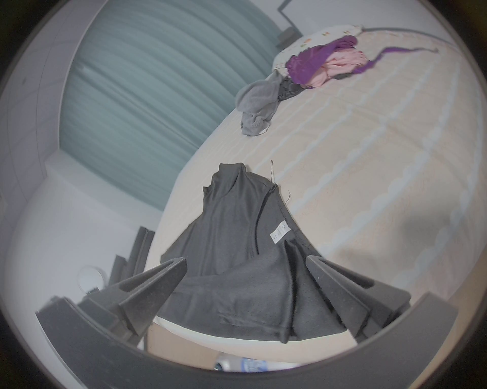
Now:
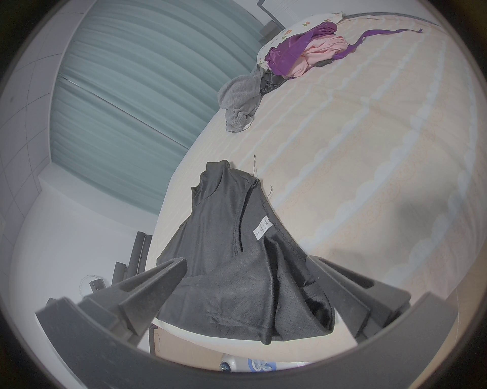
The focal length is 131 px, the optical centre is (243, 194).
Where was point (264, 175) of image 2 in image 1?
[282, 181]
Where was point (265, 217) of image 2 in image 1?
[283, 222]
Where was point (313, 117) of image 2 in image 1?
[332, 129]
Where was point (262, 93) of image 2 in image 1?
[279, 99]
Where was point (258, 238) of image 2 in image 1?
[275, 241]
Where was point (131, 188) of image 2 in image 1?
[136, 182]
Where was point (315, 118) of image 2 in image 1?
[334, 130]
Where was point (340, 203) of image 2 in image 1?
[356, 213]
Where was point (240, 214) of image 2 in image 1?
[257, 217]
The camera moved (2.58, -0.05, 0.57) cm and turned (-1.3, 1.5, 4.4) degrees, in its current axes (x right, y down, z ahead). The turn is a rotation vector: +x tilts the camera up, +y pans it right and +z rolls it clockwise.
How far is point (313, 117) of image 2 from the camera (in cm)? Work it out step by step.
In image 1: (332, 129)
Lens distortion: too large to triangulate
Depth by eye: about 19.3 cm
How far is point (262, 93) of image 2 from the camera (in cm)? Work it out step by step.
In image 1: (279, 99)
Lens distortion: too large to triangulate
Depth by eye: about 40.9 cm
